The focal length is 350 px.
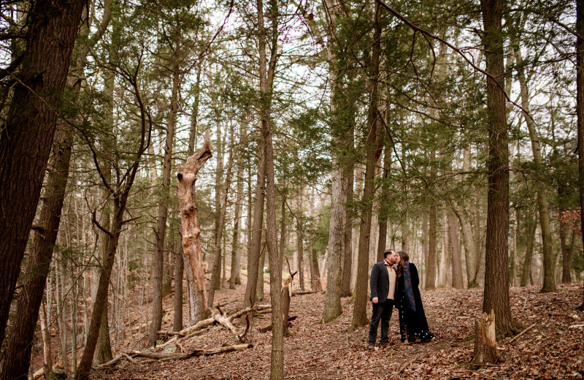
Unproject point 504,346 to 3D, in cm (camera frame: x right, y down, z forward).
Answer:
(308, 227, 511)

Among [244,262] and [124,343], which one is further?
[244,262]

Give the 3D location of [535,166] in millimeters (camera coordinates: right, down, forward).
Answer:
(3812, -372, 5523)

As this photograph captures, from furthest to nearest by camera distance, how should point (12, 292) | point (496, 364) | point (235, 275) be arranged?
1. point (235, 275)
2. point (496, 364)
3. point (12, 292)

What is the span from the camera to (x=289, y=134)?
7.62 m

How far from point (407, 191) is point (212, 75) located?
24.9 ft

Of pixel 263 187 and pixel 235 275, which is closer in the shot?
pixel 263 187

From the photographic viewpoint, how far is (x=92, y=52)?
6441 millimetres

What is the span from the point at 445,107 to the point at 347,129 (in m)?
2.28

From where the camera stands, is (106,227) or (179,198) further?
(106,227)

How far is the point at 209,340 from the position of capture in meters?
10.1

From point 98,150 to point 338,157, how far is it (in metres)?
5.16

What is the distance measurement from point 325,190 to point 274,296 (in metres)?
7.51

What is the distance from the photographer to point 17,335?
6363 mm

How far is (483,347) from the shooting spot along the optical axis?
4605 millimetres

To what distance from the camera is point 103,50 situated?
6.62m

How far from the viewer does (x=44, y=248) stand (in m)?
6.95

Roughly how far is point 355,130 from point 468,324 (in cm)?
525

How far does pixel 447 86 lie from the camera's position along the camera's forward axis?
22.8ft

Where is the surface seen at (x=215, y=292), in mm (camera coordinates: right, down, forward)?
(-4532, 6093, 20953)

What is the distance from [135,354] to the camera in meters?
8.52

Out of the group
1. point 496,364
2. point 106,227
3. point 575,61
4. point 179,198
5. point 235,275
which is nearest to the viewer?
point 496,364

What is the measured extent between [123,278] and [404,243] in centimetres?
1566
